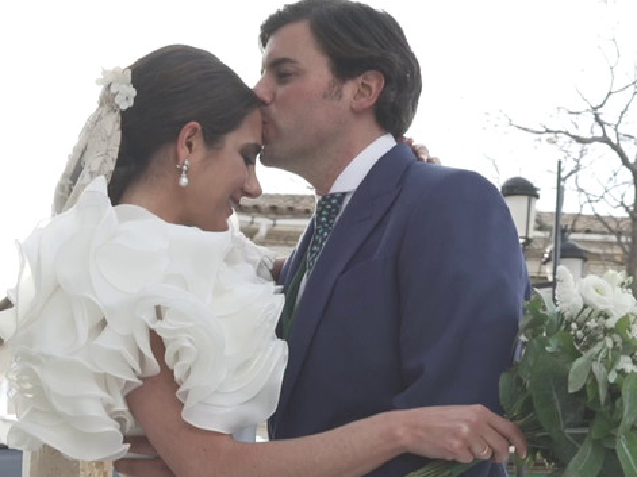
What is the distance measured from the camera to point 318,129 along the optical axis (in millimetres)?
4002

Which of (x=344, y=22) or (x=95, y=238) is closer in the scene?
(x=95, y=238)

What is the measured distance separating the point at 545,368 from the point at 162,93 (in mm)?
1243

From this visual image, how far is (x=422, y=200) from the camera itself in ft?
11.7

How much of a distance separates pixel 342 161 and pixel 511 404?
1047mm

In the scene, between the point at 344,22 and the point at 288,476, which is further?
the point at 344,22

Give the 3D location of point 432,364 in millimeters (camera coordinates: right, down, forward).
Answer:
(252, 279, 3278)

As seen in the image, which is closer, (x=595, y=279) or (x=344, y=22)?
(x=595, y=279)

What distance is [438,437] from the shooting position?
3181mm

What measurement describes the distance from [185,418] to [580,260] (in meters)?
12.0

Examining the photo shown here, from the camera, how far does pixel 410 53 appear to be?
410 centimetres

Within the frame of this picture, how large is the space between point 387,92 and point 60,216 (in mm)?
1000

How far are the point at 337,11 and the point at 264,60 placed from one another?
0.26 meters

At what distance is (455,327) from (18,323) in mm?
1015

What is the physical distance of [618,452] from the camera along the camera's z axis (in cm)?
318

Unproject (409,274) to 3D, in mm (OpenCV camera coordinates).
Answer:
(211, 85, 3446)

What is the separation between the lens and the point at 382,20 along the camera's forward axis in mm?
4052

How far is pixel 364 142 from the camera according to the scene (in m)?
4.04

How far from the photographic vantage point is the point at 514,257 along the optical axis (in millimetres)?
3464

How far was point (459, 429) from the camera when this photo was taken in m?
3.17

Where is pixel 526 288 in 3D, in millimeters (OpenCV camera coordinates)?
(511, 123, 3614)
